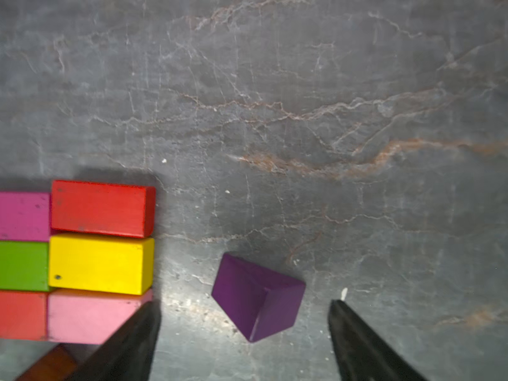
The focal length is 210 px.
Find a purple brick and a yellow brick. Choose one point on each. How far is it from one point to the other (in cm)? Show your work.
Purple brick: at (257, 295), depth ≈ 11.5 cm
Yellow brick: at (92, 262), depth ≈ 13.2 cm
Gap across the image ≈ 10.2 cm
Depth gap = 13.2 − 11.5 = 1.7 cm
Total distance = √(gap across the image² + depth gap²) = √(10.2² + 1.7²) = 10.3 cm
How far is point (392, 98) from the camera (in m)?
0.13
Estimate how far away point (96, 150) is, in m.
0.14
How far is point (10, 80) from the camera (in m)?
0.15
